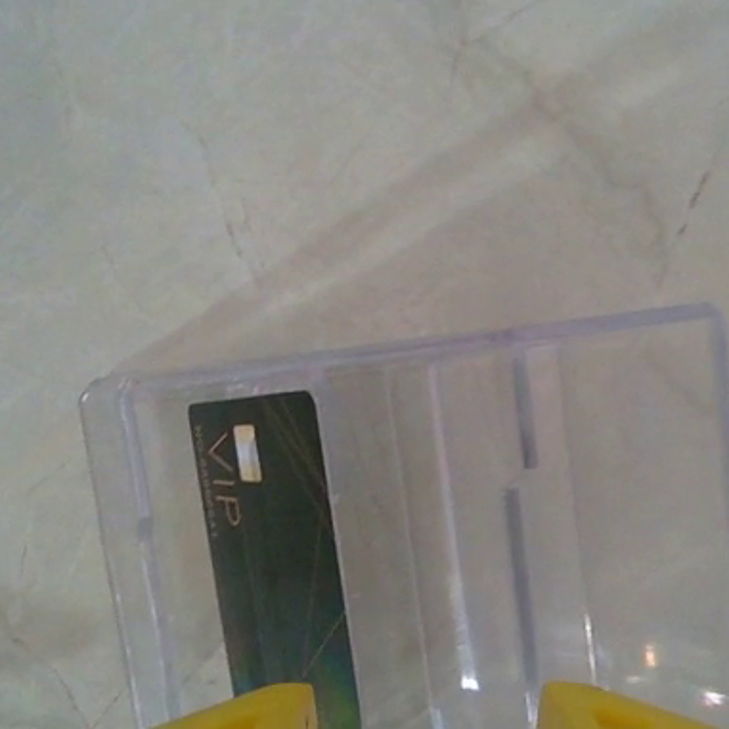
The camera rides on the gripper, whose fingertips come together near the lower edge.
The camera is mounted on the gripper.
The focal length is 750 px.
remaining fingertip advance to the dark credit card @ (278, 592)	4.9 centimetres
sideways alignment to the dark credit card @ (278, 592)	2.8 centimetres left
